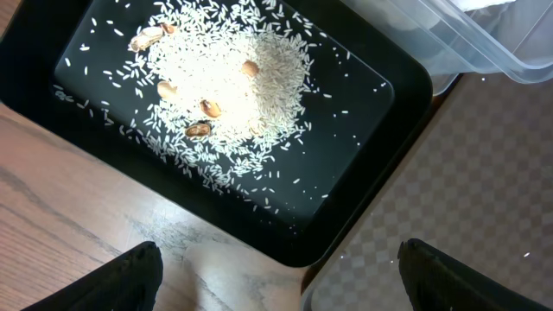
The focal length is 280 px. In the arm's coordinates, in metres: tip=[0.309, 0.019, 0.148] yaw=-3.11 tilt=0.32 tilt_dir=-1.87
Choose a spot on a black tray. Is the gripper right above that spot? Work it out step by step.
Black tray: pixel (340, 167)
Where the gripper would land: (258, 167)
Offset right in the picture ≈ 0.074 m
Offset up in the picture ≈ 0.001 m
Picture right, in the arm's axes = (cos(yaw), sin(yaw)) = (cos(-3.11), sin(-3.11)) = (-1.000, -0.032)
Picture up, in the arm's axes = (-sin(yaw), cos(yaw)) = (0.032, -1.000)
Move = offset right × picture right + offset up × picture up = 0.074 × (-1.000, -0.032) + 0.001 × (0.032, -1.000) = (-0.074, -0.003) m
Target = tip + move = (0.309, 0.019) + (-0.074, -0.003) = (0.235, 0.016) m
Length of the move = √((-0.074)² + (-0.003)²) = 0.074 m
Lined up (within 0.02 m)? 0.074 ≥ 0.02, so no
